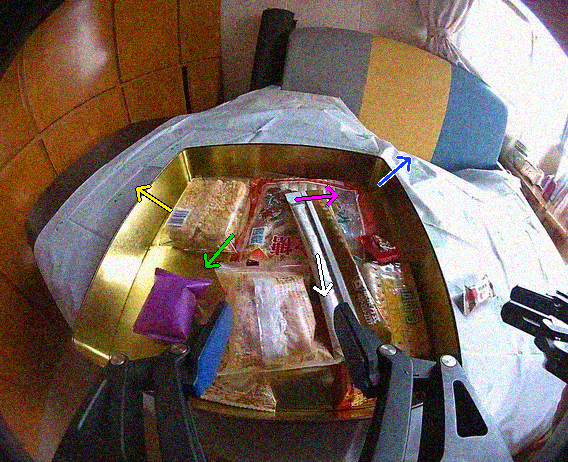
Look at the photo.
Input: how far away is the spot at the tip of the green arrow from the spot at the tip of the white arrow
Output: 11.5 cm.
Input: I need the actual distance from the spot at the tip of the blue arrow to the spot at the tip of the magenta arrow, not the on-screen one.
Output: 26.9 cm.
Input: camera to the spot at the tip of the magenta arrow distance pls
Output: 24.3 cm.
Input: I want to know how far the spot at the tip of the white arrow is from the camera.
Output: 15.1 cm.
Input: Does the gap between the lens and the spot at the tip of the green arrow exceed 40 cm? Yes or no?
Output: No.
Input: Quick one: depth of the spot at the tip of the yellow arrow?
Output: 28.7 cm.
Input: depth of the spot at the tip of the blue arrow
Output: 37.0 cm.
